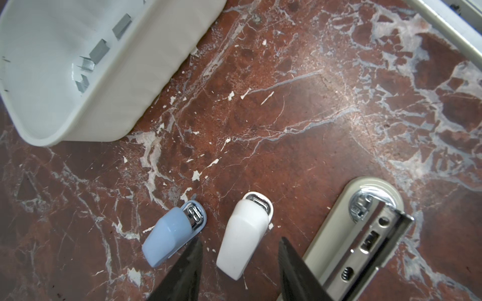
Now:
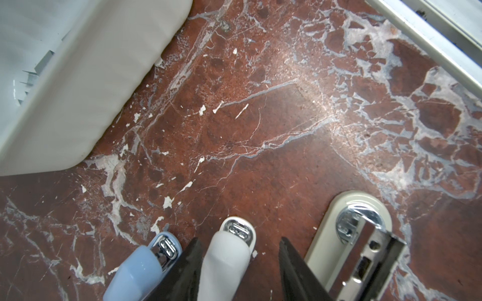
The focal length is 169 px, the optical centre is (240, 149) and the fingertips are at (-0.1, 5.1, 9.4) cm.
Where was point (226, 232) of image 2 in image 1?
[249, 200]
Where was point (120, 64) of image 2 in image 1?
[164, 52]
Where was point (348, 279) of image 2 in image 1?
[355, 247]
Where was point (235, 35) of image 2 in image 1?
[266, 27]
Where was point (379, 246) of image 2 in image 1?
[388, 223]
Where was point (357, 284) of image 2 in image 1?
[364, 254]
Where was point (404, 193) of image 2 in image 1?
[420, 182]
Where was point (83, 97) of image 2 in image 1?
[134, 80]
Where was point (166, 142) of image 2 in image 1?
[197, 123]
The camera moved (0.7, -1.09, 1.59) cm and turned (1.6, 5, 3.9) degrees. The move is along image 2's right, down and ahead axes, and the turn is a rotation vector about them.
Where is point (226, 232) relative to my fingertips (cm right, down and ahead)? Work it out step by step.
Match in image 1: (249, 200)
Lens distortion: small
Without the rotation = (249, 200) rotated by (-1.6, -5, -3.9) degrees = (238, 205)
Parallax in y = 205 − 232 = -27 px
Pixels from centre = 205 − 149 = 56 px
Depth = (focal length × move down − pixels from centre × move ahead) / parallax = (169 × (-1.09) − 56 × 1.59) / (-27) = (-184.21 − 89.04) / (-27) = -273.25 / (-27) = 10.1 cm
Right of the camera ≈ -0.8 cm
Down from the camera ≈ 4.6 cm
Offset = (right, down, depth) − fingertips = (-0.8, 4.6, 10.1) − (-0.1, 5.1, 9.4) = (-0.7, -0.5, 0.7) cm
Between the fingers? maybe
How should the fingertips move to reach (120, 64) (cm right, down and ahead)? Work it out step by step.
Match in image 1: (164, 52)
Lens distortion: small
Without the rotation = (164, 52) rotated by (-1.6, -5, -3.9) degrees = (140, 60)
Parallax in x = 140 − 120 = 20 px
Pixels from centre = 140 − 240 = -100 px
Depth = (focal length × move right − pixels from centre × move ahead) / parallax = (169 × 0.7 − (-100) × 1.59) / 20 = (118.3 − (-159)) / 20 = 277.3 / 20 = 13.9 cm
Right of the camera ≈ -9.9 cm
Down from the camera ≈ -6.5 cm
Offset = (right, down, depth) − fingertips = (-9.9, -6.5, 13.9) − (-0.1, 5.1, 9.4) = (-9.8, -11.6, 4.5) cm
Between the fingers? no
